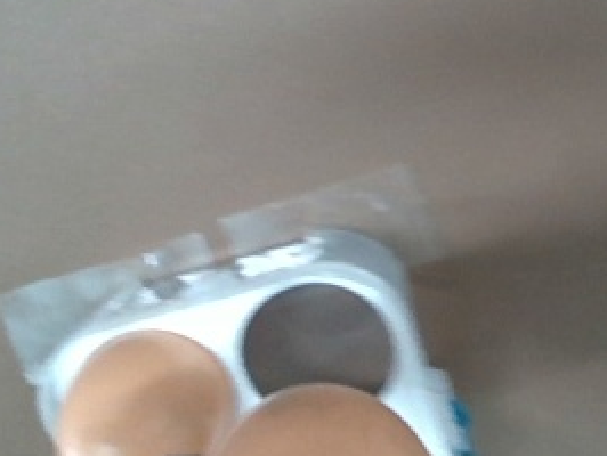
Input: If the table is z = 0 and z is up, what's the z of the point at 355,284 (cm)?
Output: 3.0 centimeters.
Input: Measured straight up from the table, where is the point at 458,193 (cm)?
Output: 0.0 centimeters.
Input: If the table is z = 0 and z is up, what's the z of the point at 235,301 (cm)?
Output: 3.1 centimeters.
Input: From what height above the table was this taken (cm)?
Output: 23.9 centimeters.
